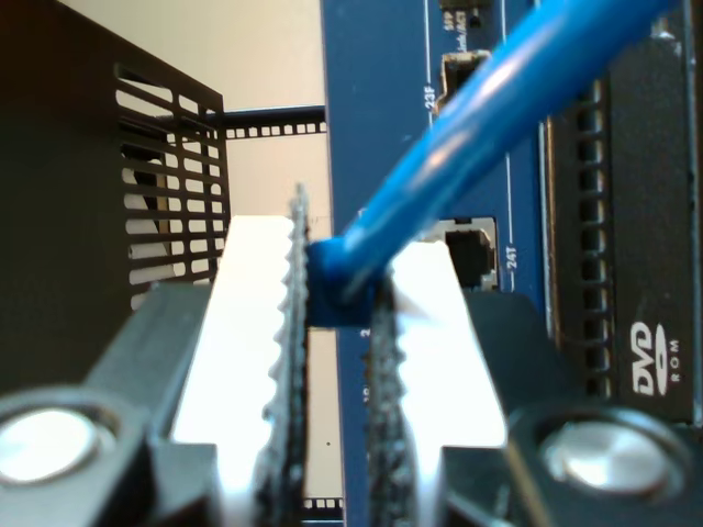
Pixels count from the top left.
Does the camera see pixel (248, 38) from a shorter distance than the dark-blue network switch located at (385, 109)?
No.

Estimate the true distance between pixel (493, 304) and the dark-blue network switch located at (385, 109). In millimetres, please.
Roughly 64 millimetres.

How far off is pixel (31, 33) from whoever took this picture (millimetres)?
Roughly 302 millimetres.

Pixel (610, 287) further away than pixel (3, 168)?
No.

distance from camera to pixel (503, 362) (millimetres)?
Roughly 81 millimetres.

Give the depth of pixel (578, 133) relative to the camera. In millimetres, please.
Roughly 129 millimetres.

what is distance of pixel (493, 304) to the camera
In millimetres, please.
Roughly 93 millimetres.

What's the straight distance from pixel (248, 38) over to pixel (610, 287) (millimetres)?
Roughly 735 millimetres.

